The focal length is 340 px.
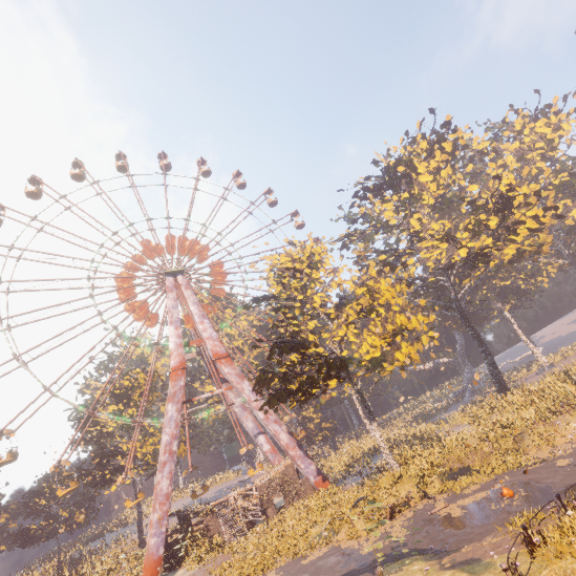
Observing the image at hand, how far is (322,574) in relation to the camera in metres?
15.0

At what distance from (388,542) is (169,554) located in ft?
65.7

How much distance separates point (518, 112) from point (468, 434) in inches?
1956

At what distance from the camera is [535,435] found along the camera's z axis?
20665 millimetres

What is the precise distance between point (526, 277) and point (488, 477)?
39.9 metres

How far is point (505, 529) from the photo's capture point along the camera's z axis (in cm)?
1188

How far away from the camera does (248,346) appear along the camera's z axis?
2725 inches

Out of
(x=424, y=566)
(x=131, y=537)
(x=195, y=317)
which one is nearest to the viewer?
(x=424, y=566)

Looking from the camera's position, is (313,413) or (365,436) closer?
(313,413)

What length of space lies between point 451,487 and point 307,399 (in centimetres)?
1027

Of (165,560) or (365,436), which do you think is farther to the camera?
(365,436)

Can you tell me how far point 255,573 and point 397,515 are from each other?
867 cm

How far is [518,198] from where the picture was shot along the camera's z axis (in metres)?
28.4

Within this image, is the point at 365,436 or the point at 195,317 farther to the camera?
the point at 365,436

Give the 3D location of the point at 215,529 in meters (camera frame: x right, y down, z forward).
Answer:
(-6.13, 20.50, 27.72)

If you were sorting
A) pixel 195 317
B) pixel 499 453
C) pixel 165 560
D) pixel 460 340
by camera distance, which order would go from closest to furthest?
pixel 499 453, pixel 165 560, pixel 195 317, pixel 460 340

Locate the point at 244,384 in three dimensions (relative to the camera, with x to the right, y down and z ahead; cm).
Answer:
(-422, 957, 3274)

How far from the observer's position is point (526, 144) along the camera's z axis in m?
51.9

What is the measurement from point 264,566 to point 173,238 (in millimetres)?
35215

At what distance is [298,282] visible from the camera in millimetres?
24947

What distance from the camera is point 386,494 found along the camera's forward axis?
20.2 m

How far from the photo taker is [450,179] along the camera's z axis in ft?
124

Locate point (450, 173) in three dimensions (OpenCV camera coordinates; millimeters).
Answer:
(18213, -12696, 37807)
